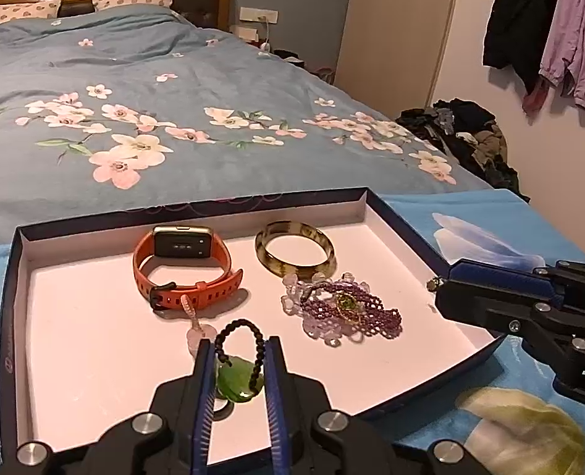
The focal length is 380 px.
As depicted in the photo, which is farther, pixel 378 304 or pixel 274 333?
pixel 378 304

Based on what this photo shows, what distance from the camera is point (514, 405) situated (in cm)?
21.4

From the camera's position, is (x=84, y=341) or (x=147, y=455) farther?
(x=84, y=341)

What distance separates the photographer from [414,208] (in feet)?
1.315

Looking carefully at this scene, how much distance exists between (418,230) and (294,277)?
0.552 feet

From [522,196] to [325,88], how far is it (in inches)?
40.18

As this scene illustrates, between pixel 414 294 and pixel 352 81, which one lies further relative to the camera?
pixel 352 81

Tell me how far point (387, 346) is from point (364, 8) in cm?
255.7

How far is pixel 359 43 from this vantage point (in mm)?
2310

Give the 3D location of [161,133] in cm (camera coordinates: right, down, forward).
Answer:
(-21.3, -17.6, 59.0)

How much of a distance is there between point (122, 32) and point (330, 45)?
1.550 m

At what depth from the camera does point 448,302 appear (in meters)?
0.159

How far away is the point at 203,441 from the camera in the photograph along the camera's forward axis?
7.7 cm

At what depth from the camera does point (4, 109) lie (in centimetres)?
53.6

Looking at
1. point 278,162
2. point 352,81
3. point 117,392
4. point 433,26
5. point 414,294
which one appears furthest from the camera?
point 352,81

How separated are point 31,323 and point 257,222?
0.615ft

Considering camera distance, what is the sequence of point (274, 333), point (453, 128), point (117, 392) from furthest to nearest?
point (453, 128) → point (274, 333) → point (117, 392)

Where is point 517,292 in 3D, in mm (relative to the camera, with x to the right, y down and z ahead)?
(97, 22, 141)

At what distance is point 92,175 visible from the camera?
42.9cm

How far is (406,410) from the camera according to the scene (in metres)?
0.203

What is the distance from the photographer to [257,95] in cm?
98.6

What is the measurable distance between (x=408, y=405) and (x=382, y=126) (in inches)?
33.36

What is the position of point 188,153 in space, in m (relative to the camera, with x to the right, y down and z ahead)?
(-0.153, -0.128, 0.548)
